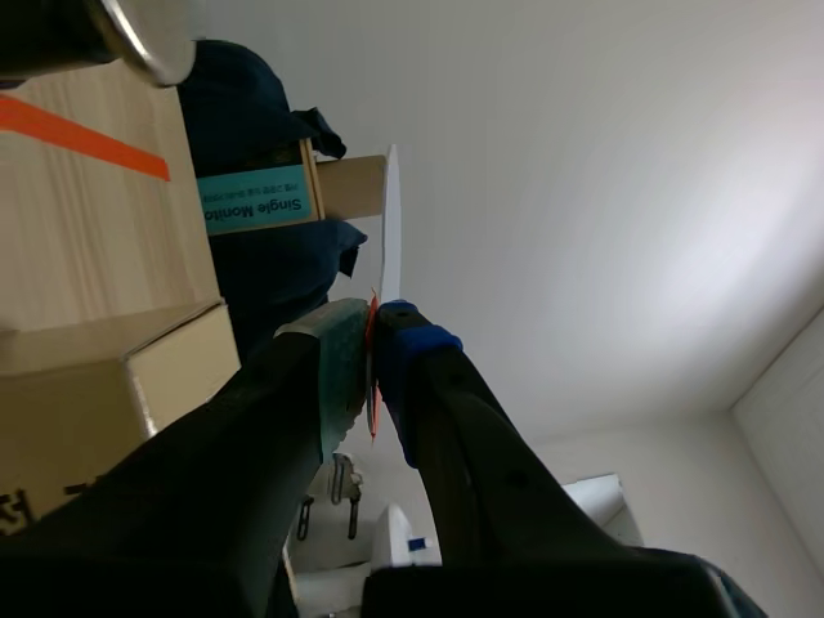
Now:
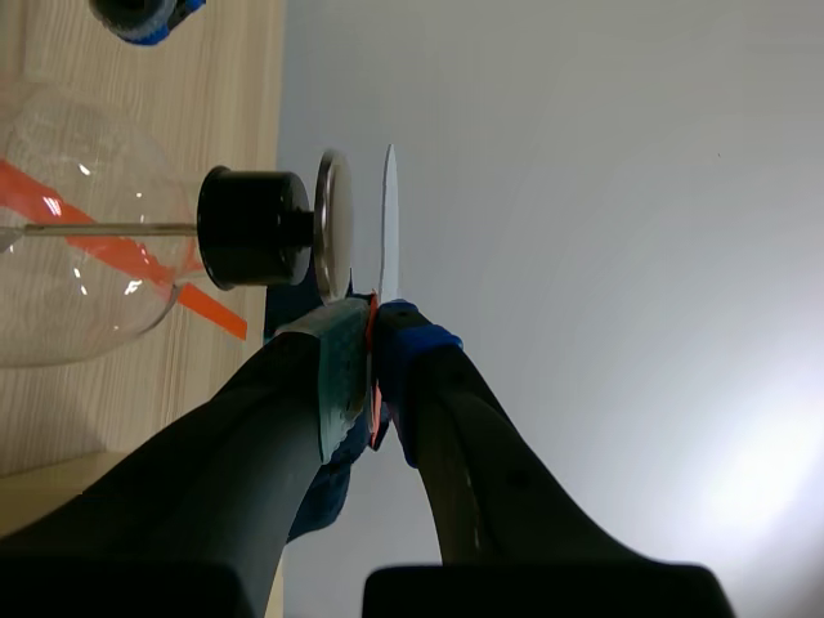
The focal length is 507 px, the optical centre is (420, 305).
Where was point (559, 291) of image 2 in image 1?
[522, 75]
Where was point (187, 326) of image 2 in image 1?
[81, 173]
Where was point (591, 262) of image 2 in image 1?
[555, 33]
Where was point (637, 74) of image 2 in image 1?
out of view
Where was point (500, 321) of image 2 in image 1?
[461, 120]
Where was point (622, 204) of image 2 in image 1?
out of view
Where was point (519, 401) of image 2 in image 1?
[491, 203]
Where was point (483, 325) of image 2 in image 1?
[443, 127]
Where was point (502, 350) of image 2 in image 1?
[468, 152]
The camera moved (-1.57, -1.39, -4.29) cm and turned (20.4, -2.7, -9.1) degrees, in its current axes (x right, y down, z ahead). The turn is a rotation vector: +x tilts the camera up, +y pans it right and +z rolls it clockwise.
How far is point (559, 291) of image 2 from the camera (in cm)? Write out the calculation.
Match in image 1: (522, 75)
Lens distortion: small
Corrected for the turn = (522, 75) rotated by (-20.4, 2.7, 9.1) degrees = (557, 286)
Parallax in y = 286 − 291 = -5 px, too small to triangulate
Depth by eye ≈ 111.0 cm
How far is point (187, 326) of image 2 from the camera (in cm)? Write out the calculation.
Match in image 1: (81, 173)
Lens distortion: small
Corrected for the turn = (81, 173) rotated by (-20.4, 2.7, 9.1) degrees = (137, 311)
Parallax in x = 137 − 187 = -50 px
Pixels from centre = 137 − 420 = -283 px
Depth = (focal length × move right − pixels from centre × move ahead) / parallax = (507 × (-1.57) − (-283) × (-4.29)) / (-50) = (-795.99 − 1214.07) / (-50) = -2010.06 / (-50) = 40.2 cm
